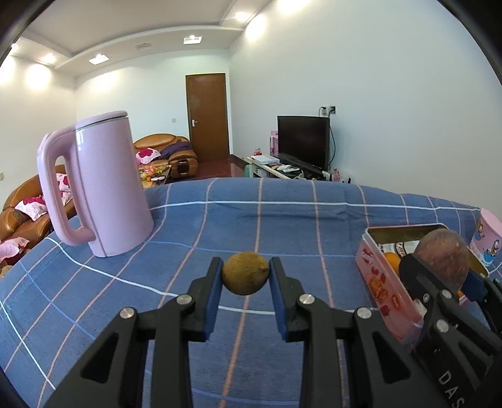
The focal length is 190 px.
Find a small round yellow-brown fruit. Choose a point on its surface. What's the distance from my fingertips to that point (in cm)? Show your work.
Where the fingertips would meet: at (245, 264), depth ≈ 13.1 cm
Small round yellow-brown fruit: at (244, 274), depth ≈ 10.2 cm
Ahead = object depth − fingertip depth = 10.2 − 13.1 = -2.9 cm
Right of the fingertips ≈ 0.0 cm
Down from the fingertips ≈ -0.2 cm
Total distance = √(ahead² + right² + down²) = √((-2.9)² + 0.0² + (-0.2)²) = 2.9 cm
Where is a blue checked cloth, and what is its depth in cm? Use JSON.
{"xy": [307, 228], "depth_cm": 28.0}
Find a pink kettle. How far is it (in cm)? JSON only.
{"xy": [96, 149], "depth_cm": 19.2}
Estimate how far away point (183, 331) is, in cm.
6.1
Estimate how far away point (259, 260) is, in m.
0.11
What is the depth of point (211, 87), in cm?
355.7
